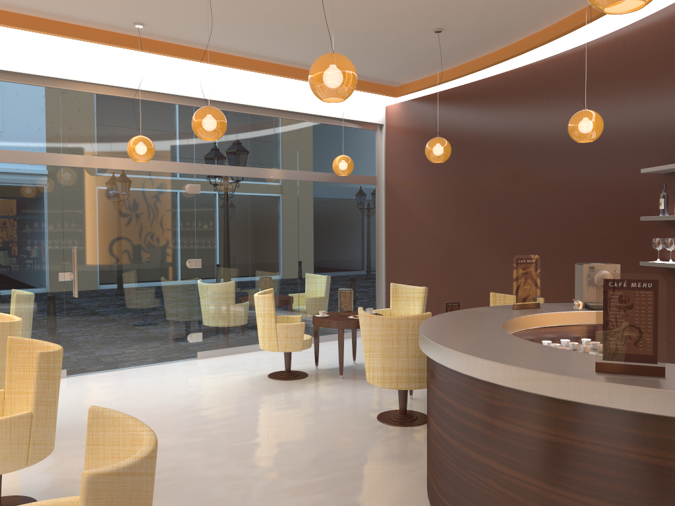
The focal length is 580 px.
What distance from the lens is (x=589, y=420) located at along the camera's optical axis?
7.76 feet

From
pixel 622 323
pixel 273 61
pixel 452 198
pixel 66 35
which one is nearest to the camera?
pixel 622 323

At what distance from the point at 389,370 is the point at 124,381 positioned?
342cm

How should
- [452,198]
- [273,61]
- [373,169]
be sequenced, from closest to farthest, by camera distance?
[273,61]
[452,198]
[373,169]

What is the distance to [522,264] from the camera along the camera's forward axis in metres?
4.49

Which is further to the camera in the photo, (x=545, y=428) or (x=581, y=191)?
(x=581, y=191)

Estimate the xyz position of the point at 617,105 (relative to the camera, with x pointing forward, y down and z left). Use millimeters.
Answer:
(6112, -1540, -2926)

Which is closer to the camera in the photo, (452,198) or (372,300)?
(452,198)

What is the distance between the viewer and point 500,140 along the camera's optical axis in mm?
7747

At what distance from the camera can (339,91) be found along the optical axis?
11.4 ft

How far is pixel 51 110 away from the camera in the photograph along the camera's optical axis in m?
6.77

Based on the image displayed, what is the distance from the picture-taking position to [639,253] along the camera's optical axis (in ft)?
19.2

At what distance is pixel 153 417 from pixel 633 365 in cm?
432

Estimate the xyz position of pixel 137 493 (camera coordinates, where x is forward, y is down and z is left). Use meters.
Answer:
(1.80, 0.74, 0.62)

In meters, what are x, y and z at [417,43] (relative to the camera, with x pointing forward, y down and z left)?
(7.10, -2.55, -0.97)

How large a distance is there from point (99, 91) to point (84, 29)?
2.62 feet

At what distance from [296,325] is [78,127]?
11.5 feet

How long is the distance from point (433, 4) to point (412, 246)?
4121 millimetres

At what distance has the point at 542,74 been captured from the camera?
280 inches

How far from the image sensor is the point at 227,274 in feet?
26.7

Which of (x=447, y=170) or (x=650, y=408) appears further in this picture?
(x=447, y=170)

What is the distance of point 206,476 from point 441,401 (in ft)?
6.22

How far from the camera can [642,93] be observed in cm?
579
